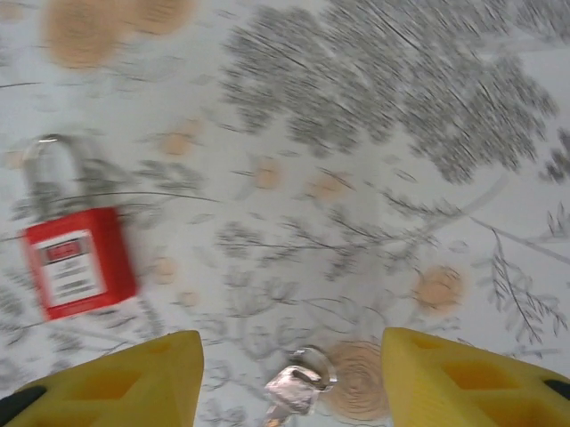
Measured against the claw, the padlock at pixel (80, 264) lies left.
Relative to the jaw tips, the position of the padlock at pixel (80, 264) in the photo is higher.
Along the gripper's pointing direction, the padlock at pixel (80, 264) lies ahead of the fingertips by 2.5in.
